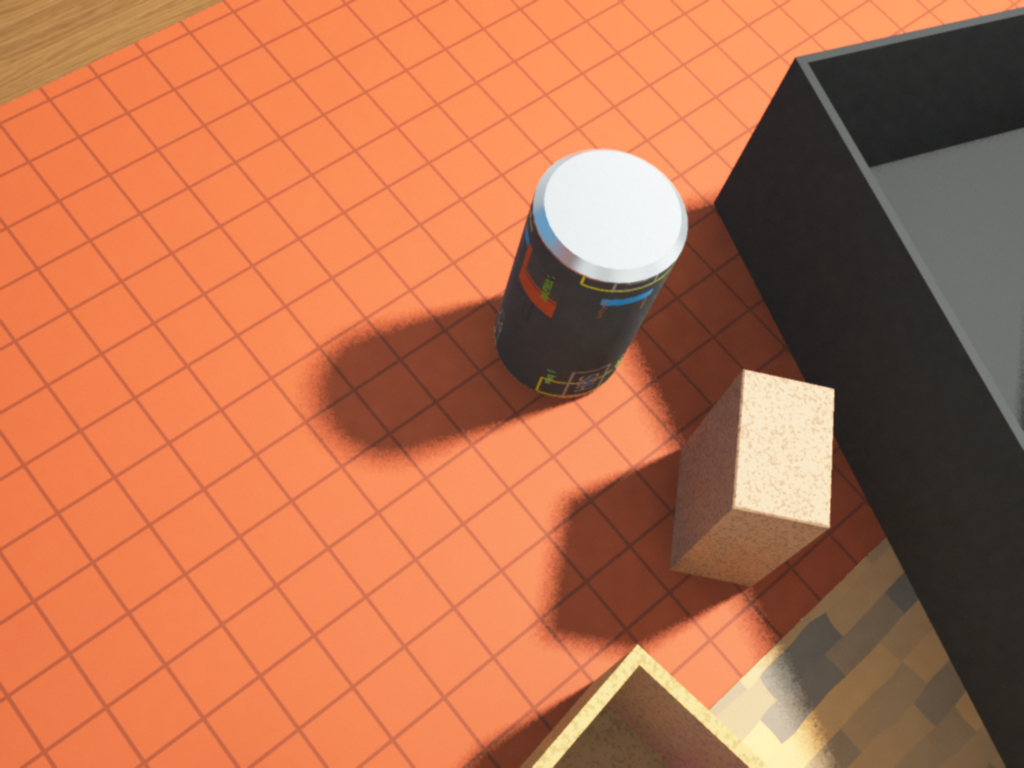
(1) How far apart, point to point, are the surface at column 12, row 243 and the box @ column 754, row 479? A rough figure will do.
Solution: The actual distance between the surface at column 12, row 243 and the box @ column 754, row 479 is close to 37 centimetres.
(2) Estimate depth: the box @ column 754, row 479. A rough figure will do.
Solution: Judging by eye, the box @ column 754, row 479 is 46 centimetres from the camera.
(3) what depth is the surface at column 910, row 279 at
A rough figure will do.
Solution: From the lens, the surface at column 910, row 279 is about 49 centimetres away.
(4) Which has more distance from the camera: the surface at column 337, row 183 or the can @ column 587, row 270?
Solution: As for the can @ column 587, row 270 and the surface at column 337, row 183, the farther away is the surface at column 337, row 183.
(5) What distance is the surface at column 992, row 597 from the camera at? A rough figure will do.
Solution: The camera is separated from the surface at column 992, row 597 by 50 centimetres.
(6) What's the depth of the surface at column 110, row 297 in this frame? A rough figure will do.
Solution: Measured from the camera, the surface at column 110, row 297 is 55 centimetres away.
